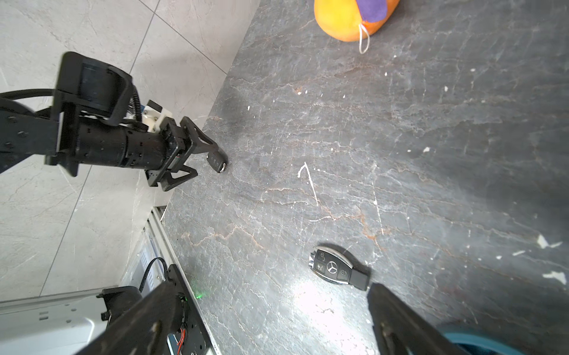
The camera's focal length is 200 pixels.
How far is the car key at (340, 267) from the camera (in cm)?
22.9
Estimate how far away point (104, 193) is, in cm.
52.8
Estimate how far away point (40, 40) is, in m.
0.36
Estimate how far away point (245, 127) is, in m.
0.43
